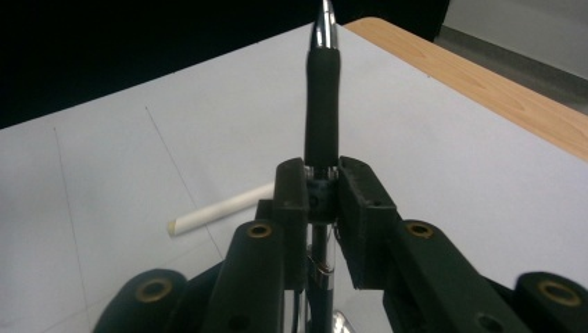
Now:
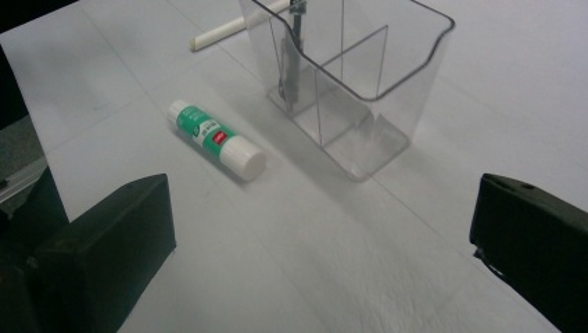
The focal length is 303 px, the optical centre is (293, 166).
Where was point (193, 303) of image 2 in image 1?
out of view
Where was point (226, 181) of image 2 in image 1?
out of view
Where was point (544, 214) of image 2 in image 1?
on the gripper
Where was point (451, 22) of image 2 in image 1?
out of view
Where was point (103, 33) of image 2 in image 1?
[65, 174]
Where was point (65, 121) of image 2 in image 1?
out of view
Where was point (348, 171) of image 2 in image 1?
out of view
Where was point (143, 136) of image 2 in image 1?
out of view
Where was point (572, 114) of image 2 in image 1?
out of view
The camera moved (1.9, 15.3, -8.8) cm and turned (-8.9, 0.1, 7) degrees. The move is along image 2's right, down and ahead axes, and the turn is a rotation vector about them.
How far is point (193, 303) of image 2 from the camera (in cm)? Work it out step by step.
In image 1: out of view, so can't triangulate
Estimated depth ~ 19.4 cm
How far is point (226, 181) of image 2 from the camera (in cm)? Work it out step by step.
In image 1: out of view, so can't triangulate
Estimated depth ~ 23.8 cm
